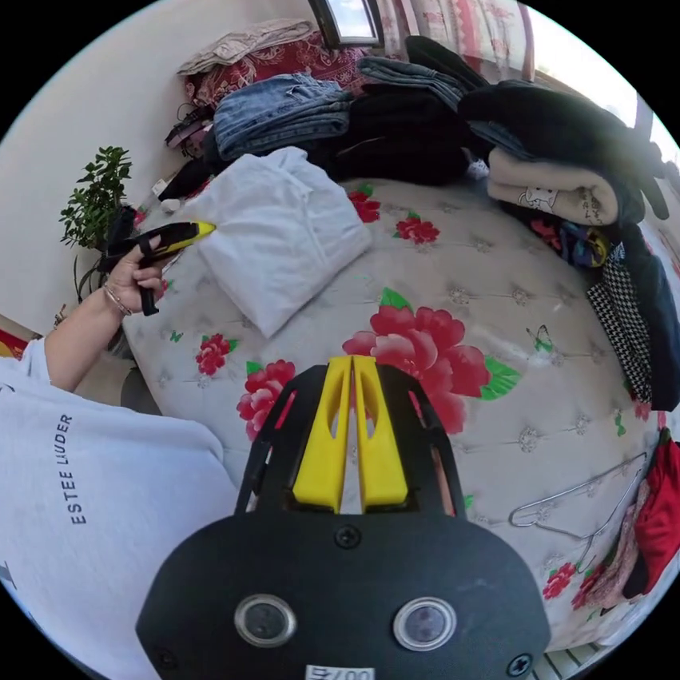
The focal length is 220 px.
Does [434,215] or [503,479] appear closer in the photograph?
[503,479]

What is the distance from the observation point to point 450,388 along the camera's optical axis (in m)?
0.32

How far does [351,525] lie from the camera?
43mm

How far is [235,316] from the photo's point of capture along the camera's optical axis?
45.7 centimetres

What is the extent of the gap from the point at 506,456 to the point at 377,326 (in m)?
0.30

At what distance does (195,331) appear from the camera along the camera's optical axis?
0.47 metres

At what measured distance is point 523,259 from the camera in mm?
385

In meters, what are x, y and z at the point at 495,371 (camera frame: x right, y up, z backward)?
(0.254, -0.045, -0.314)

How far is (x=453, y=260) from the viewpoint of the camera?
0.41 m

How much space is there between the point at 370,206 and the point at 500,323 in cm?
40.8

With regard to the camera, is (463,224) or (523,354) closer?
(523,354)

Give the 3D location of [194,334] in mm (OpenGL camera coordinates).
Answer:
(-341, 20, -464)

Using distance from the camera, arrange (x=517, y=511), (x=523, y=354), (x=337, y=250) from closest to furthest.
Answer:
1. (x=517, y=511)
2. (x=523, y=354)
3. (x=337, y=250)

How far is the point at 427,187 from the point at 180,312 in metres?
0.74

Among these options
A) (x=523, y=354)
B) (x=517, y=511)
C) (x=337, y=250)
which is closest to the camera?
(x=517, y=511)

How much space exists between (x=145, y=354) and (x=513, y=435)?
2.760ft

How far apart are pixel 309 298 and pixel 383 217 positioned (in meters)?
0.28

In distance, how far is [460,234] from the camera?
0.44 meters

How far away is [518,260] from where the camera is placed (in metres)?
0.39

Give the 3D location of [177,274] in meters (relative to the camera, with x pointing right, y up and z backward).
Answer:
(-0.499, 0.214, -0.577)

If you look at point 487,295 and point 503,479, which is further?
point 487,295

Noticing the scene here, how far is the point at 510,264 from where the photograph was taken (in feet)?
1.26

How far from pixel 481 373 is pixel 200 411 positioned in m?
0.52
